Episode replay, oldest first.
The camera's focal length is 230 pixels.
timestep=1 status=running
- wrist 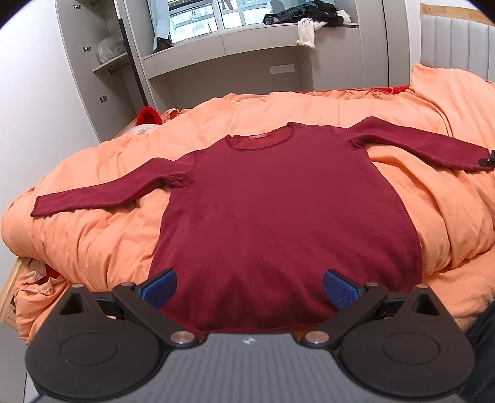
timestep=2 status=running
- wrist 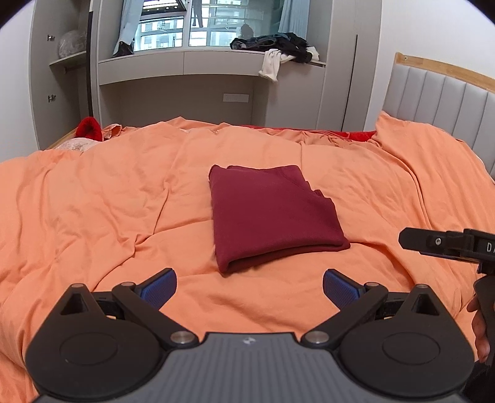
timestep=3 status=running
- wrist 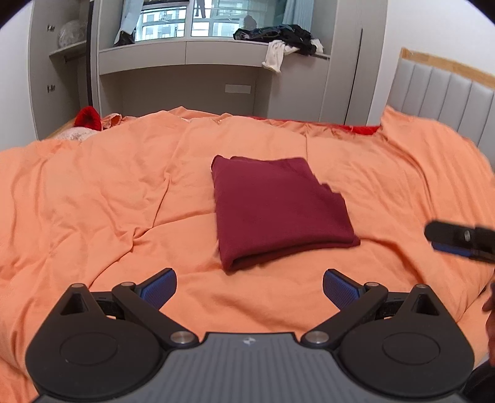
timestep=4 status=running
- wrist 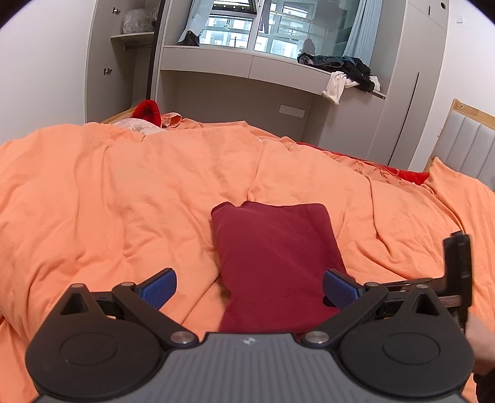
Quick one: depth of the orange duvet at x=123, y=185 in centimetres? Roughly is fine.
42
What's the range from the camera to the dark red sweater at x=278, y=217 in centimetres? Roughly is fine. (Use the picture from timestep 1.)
31
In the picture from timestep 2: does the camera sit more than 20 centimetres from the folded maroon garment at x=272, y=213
yep
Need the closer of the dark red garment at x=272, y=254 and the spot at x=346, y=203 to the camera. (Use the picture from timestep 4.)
dark red garment at x=272, y=254
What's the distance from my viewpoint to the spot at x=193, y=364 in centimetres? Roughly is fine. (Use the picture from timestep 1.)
5
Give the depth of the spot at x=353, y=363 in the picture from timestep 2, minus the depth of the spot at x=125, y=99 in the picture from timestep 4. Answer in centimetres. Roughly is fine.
-179
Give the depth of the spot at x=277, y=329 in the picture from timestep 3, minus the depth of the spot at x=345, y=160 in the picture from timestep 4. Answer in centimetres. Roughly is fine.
-98
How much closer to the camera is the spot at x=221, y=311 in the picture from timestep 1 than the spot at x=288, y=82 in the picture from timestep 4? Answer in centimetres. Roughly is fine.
125
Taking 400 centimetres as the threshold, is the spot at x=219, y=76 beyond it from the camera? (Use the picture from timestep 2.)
nope
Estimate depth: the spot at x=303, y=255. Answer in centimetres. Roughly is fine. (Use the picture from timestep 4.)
32
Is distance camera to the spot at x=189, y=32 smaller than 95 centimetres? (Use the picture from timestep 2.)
nope
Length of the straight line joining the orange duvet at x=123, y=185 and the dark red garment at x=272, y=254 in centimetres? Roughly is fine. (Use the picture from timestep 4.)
33
